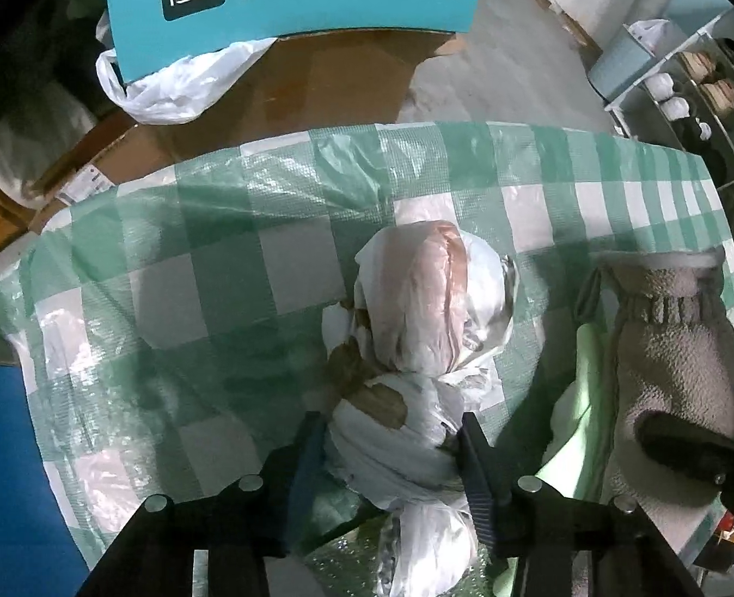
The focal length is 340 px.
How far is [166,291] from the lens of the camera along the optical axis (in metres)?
0.12

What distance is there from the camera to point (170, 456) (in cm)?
10.7

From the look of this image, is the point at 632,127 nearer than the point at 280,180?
No

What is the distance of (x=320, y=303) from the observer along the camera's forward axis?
0.443ft

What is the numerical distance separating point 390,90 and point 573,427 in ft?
1.46

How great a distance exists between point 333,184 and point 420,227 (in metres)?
0.04

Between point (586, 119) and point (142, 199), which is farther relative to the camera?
point (586, 119)

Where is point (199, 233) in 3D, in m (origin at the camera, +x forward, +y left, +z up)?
(0.124, 0.069, 0.028)

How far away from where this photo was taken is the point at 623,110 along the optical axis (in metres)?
0.75

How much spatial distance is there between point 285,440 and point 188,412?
0.137ft

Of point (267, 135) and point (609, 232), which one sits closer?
point (609, 232)

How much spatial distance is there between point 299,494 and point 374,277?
74 millimetres

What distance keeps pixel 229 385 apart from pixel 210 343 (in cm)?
1.8

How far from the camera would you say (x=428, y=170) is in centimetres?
14.4

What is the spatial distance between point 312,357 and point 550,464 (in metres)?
0.11

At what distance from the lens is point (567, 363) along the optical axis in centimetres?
15.9

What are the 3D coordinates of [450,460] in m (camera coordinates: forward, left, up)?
(0.095, -0.026, -0.051)

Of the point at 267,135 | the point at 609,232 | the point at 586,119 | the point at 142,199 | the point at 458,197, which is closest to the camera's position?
the point at 142,199

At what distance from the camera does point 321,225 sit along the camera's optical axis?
0.14 m

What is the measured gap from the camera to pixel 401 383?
0.10 m

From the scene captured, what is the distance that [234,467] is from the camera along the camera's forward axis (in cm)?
11.5

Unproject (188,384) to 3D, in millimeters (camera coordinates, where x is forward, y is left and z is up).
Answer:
(117, 72, -32)

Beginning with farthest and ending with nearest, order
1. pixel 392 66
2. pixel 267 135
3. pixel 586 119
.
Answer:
pixel 586 119 → pixel 267 135 → pixel 392 66
